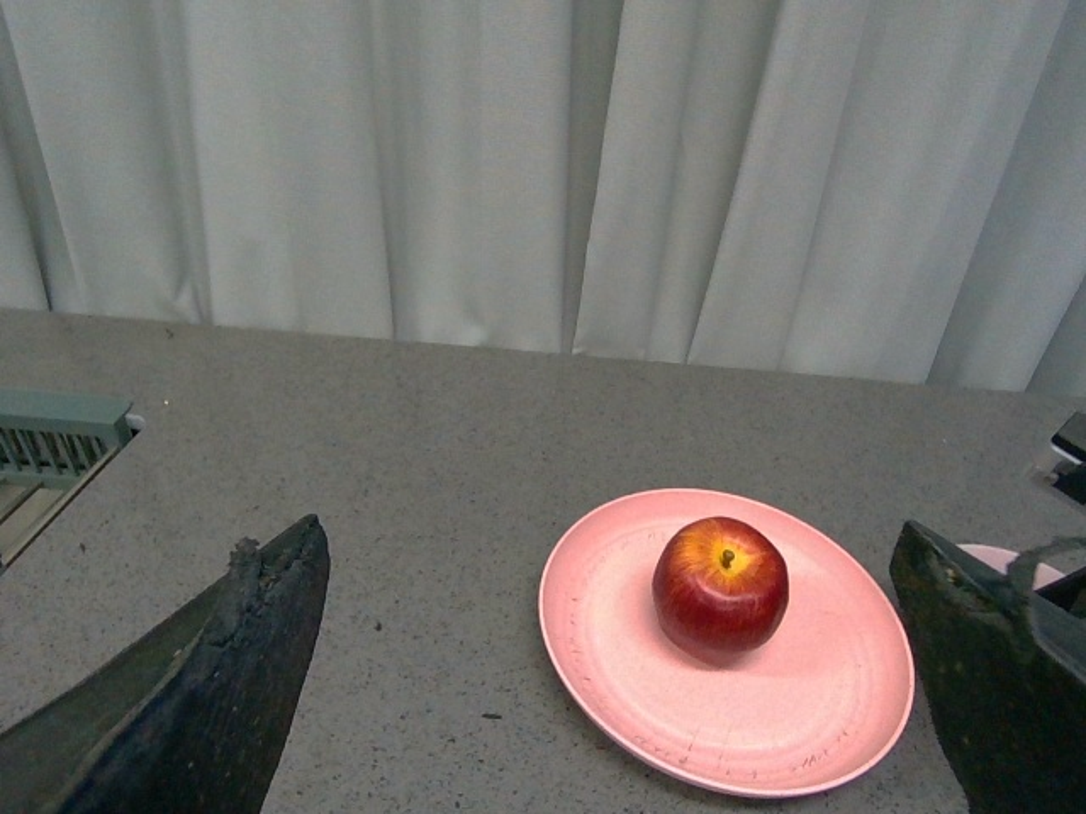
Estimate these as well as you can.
### Hey, could you tell me where the apple sits relative to the gripper camera? Give me x, y, z in inches, with the axes defined as x right, y up, z forward.
(4.0, -3.5, 15.2)

